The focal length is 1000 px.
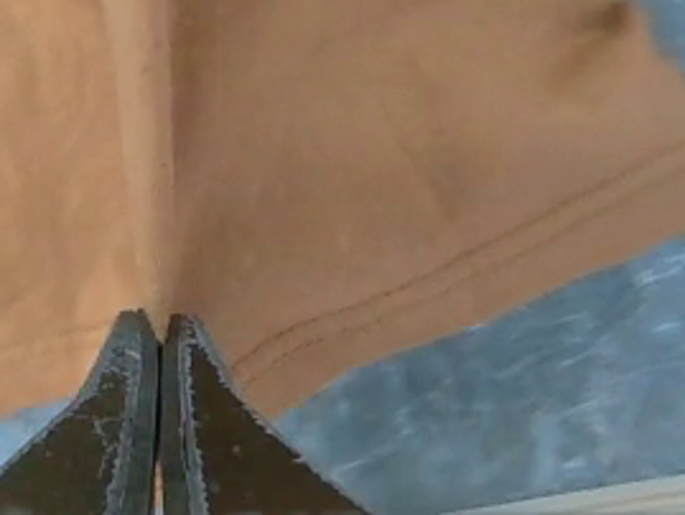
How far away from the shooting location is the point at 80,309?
24.0 cm

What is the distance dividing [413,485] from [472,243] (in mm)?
74

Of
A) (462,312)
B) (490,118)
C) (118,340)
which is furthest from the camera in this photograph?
(462,312)

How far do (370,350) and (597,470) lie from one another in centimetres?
7.2

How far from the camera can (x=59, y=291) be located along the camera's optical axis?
240mm

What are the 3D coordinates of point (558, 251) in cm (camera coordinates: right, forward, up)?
(4.7, 23.3, 0.2)

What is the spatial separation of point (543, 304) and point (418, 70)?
72 mm

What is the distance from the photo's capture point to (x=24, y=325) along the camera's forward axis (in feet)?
0.797

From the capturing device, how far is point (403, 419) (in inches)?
10.29

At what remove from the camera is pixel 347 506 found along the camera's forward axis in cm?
8.4

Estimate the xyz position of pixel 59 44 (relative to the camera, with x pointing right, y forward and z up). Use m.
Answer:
(-0.065, 0.221, 0.049)

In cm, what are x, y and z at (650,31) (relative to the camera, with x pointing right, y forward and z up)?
(6.9, 23.9, 5.2)

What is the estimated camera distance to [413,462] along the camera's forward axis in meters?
0.265

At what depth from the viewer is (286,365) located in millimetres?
237

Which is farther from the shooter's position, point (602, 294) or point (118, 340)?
point (602, 294)

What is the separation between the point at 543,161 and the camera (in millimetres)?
222

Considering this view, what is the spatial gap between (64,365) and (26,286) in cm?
2.2

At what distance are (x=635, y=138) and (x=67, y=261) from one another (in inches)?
5.23

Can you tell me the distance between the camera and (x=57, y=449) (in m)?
0.092

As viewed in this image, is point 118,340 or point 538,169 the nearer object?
point 118,340

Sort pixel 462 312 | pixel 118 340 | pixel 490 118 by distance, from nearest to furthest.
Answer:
pixel 118 340 → pixel 490 118 → pixel 462 312

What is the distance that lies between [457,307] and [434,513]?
63 mm
